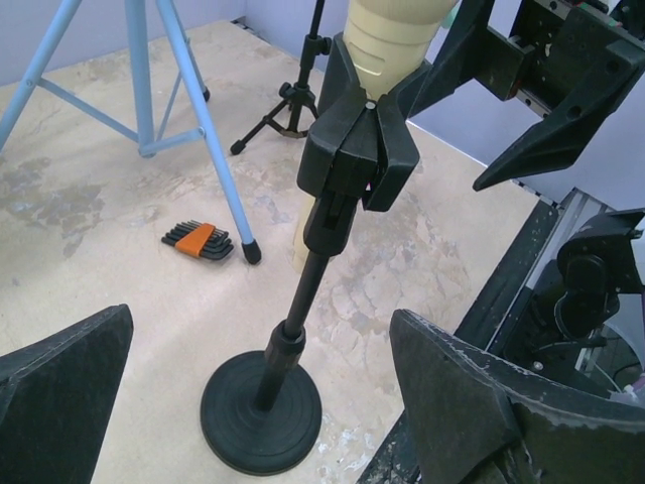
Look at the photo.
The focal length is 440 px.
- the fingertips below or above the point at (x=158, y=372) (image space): above
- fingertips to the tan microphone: 5 inches
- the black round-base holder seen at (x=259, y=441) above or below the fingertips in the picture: below
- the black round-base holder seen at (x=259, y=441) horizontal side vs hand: left
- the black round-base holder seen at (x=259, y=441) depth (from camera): 14 inches
